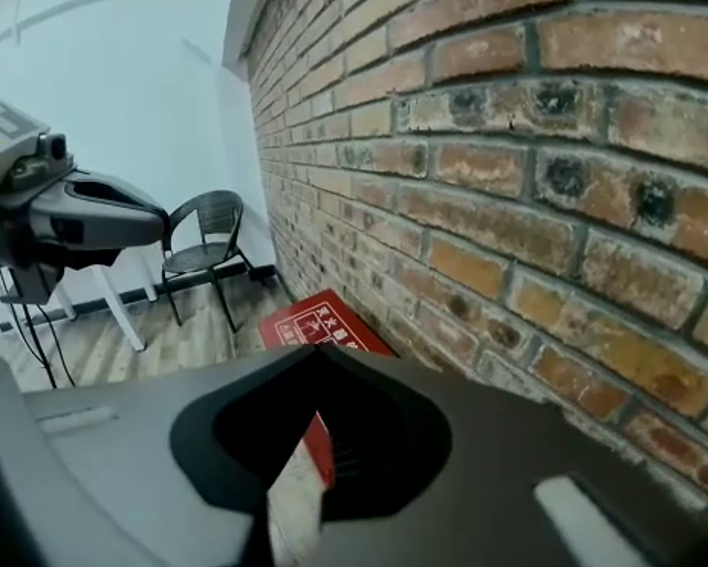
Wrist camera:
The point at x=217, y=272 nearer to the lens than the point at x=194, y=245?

Nope

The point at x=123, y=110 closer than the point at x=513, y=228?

Nope

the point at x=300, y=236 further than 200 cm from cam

Nope

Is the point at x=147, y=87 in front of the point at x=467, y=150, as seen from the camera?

Nope

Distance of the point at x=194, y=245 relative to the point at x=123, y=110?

About 97.7 cm

